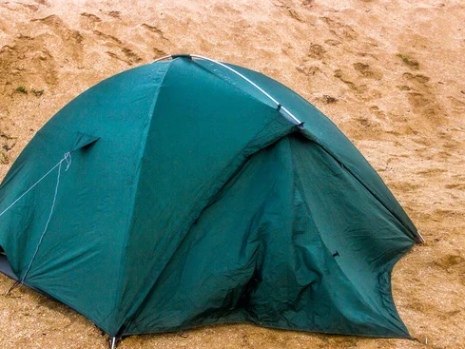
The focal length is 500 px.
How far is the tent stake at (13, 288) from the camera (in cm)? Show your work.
Opposite edges: (4, 295), (18, 282)
Real span ≈ 14.7 cm
Apparent span = √((18 - 4)² + (295 - 282)²) = 19 px
Depth = focal length × real span / apparent span = 500 × 14.7 / 19 = 386.8 cm
